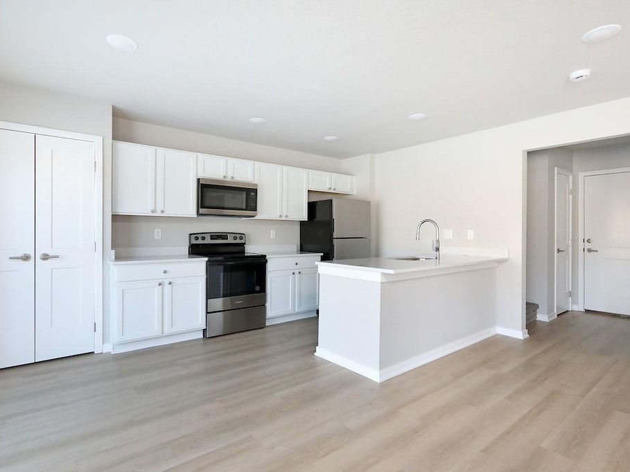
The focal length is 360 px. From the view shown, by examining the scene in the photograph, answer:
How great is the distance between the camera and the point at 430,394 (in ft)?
8.44

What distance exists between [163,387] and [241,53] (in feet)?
7.90

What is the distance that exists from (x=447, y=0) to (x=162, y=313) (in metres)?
3.37

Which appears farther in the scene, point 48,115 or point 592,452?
point 48,115

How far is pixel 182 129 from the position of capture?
4.15 meters

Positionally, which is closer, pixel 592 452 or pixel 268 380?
pixel 592 452

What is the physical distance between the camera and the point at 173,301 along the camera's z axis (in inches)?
142

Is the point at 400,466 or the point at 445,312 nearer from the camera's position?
the point at 400,466

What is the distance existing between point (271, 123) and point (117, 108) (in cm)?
149

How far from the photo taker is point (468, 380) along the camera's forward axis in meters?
2.83

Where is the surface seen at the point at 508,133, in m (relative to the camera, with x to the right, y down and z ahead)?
(2.08, -1.11, 3.97)

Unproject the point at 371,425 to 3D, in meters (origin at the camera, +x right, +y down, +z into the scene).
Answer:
(0.33, 1.12, 2.15)

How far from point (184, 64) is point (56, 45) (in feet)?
2.52

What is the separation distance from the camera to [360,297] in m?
2.96

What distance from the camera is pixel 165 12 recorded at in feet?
6.34

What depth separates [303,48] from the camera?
2.31 metres

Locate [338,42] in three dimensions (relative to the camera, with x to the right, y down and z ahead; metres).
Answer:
(0.14, -1.20, 2.25)

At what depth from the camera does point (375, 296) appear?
282cm

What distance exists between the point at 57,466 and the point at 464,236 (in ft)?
13.7

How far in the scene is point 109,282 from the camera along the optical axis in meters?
3.32

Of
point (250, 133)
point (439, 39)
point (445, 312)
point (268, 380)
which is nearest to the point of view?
point (439, 39)

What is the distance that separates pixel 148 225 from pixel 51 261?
1068 millimetres

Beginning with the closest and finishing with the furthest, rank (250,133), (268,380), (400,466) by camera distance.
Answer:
(400,466) → (268,380) → (250,133)
